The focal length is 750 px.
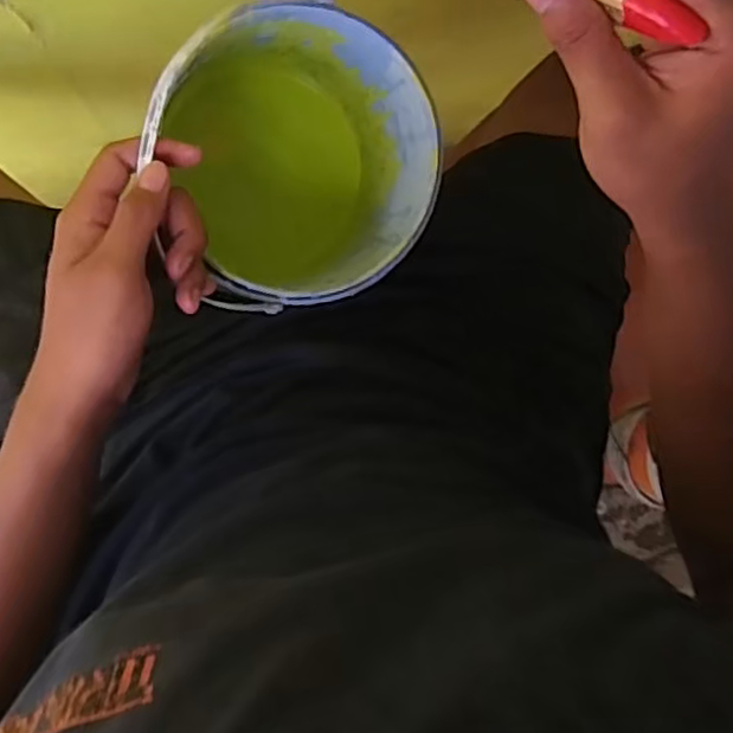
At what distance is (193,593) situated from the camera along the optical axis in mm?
318

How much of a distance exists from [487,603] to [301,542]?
0.089 m

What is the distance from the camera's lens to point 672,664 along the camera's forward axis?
26.2 cm

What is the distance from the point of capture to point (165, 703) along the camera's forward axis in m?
0.263

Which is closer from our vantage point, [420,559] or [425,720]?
[425,720]

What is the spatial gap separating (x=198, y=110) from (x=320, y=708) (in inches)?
18.88

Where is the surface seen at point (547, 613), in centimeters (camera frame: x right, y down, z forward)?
(6.1, 8.1, 27.8)

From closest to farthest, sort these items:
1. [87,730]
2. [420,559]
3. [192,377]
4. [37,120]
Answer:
[87,730] < [420,559] < [192,377] < [37,120]

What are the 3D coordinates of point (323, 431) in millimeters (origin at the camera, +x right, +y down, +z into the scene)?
(-25, 33, 423)

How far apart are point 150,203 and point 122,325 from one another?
61mm

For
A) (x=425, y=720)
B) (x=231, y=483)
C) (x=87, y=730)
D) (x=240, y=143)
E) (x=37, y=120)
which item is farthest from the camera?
(x=37, y=120)

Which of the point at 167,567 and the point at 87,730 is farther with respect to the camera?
the point at 167,567

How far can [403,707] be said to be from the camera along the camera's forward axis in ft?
0.802

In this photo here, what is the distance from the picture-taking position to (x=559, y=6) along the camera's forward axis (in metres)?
0.266

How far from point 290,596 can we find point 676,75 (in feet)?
0.789

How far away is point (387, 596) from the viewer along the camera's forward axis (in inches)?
11.45

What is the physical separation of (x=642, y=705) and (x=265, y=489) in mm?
198

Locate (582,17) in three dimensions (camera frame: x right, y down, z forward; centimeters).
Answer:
(7.9, -12.9, 26.6)

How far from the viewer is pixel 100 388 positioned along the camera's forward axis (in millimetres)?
365

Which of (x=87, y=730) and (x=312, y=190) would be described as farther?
(x=312, y=190)

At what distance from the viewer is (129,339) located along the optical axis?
36.0 cm

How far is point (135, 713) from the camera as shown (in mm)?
264

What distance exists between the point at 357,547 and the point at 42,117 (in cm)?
78.3
